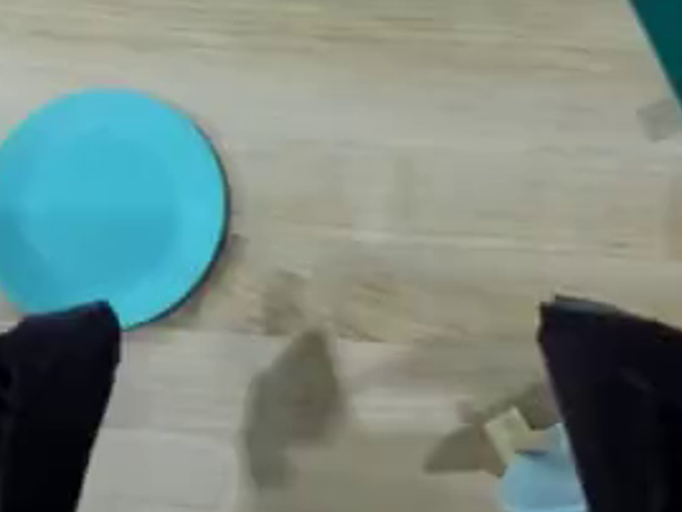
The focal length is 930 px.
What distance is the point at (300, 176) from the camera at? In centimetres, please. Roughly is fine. roughly 43 centimeters
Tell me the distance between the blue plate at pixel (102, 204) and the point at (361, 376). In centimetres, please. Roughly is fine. roughly 14 centimeters
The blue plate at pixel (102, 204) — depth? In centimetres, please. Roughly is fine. roughly 43 centimeters
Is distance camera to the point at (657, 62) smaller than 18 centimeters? no
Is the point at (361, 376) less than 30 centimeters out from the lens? no
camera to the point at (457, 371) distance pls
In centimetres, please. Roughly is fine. roughly 42 centimeters
